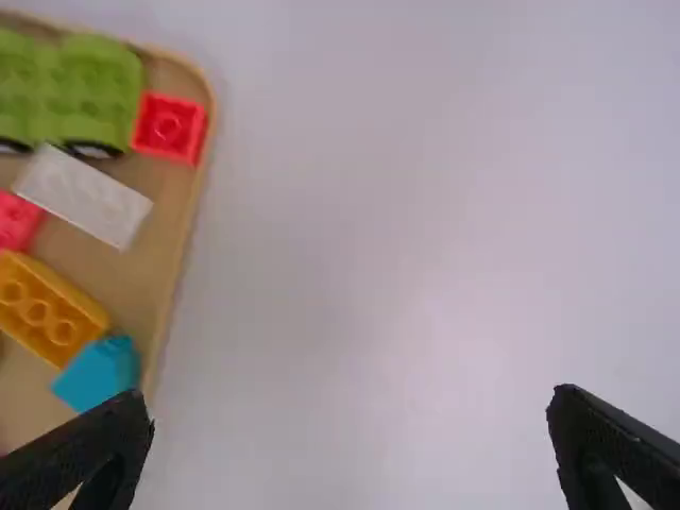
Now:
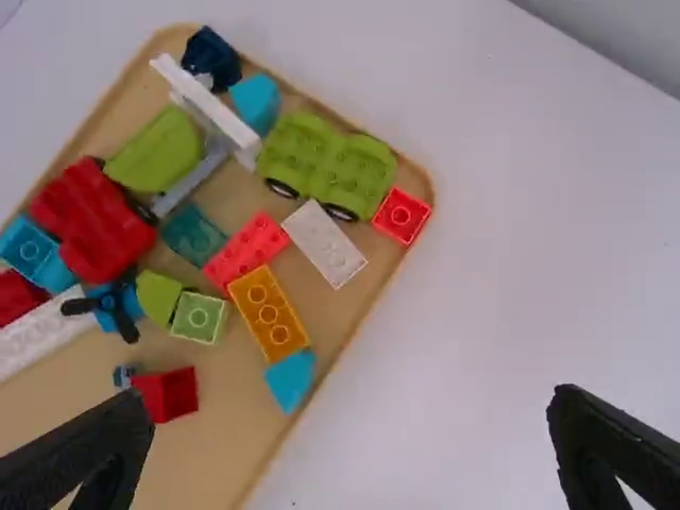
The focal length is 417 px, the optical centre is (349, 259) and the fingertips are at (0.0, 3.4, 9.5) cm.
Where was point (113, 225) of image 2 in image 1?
out of view
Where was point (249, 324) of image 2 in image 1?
[12, 334]
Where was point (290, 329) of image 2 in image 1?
[75, 319]
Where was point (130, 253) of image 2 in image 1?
out of view
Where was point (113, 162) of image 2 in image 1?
out of view
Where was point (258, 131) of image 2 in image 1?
out of view
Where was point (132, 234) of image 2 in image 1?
out of view
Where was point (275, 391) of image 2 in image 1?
[72, 402]
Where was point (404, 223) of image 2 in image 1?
[176, 135]
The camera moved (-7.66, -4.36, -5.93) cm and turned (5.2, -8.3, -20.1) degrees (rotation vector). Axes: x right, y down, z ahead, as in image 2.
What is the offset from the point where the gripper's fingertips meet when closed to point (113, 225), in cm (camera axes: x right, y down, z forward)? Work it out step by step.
Same point in image 1: out of view, so can't triangulate
Estimated depth ≈ 28.7 cm
Right of the camera ≈ -16.4 cm
Down from the camera ≈ -2.3 cm
From the fingertips = (right, down, depth) - fingertips = (-16.4, -2.3, 28.7) - (0.0, 3.4, 9.5) = (-16.4, -5.7, 19.2) cm
Between the fingers? no
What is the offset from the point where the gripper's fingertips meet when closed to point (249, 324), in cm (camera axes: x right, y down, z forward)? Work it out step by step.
Same point in image 1: (12, 334)
Lens distortion: small
Without the rotation = (12, 334) rotated by (-5.2, 8.3, 20.1) degrees = (88, 263)
Shift in x = 88 - 249 = -161 px
Pixels from centre = 88 - 349 = -261 px
Depth = (focal length * move right - pixels from centre * move ahead) / shift = (417 * (-7.66) - (-261) * (-5.93)) / (-161) = (-3194.22 - 1547.73) / (-161) = -4741.95 / (-161) = 29.5 cm
Right of the camera = (x - centre x) * depth / focal length = (249 - 349) * 29.5 / 417 = -7.1 cm
Down from the camera = (y - centre y) * depth / focal length = (324 - 259) * 29.5 / 417 = 4.6 cm
From the fingertips = (right, down, depth) - fingertips = (-7.1, 4.6, 29.5) - (0.0, 3.4, 9.5) = (-7.1, 1.2, 20.0) cm
Between the fingers? no
